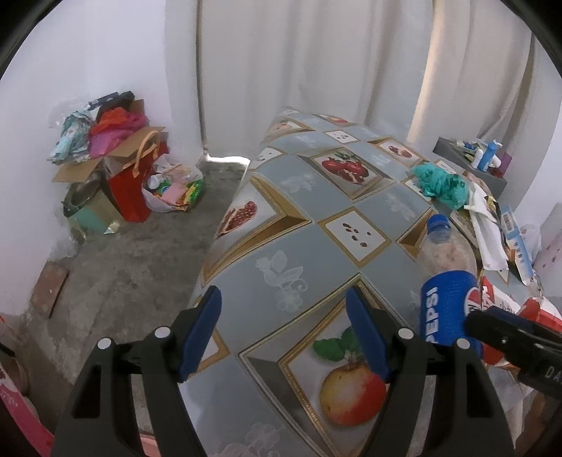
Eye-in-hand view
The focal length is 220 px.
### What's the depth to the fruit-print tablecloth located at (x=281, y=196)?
26.1cm

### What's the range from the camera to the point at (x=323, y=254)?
21.1cm

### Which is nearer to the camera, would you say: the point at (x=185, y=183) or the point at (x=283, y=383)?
The point at (x=283, y=383)

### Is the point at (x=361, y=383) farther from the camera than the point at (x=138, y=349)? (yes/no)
Yes

